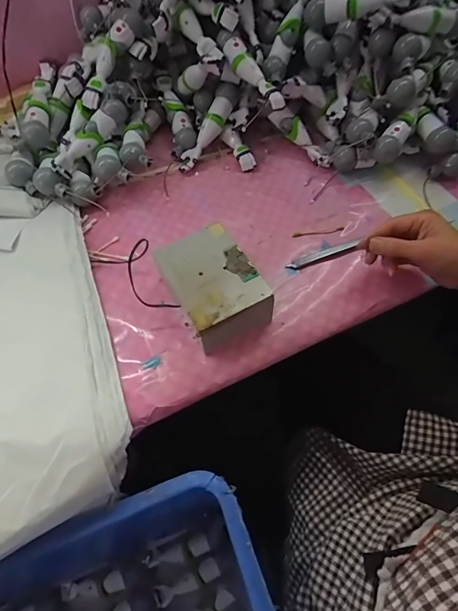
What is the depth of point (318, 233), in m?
0.531
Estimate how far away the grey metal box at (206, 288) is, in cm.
45.4
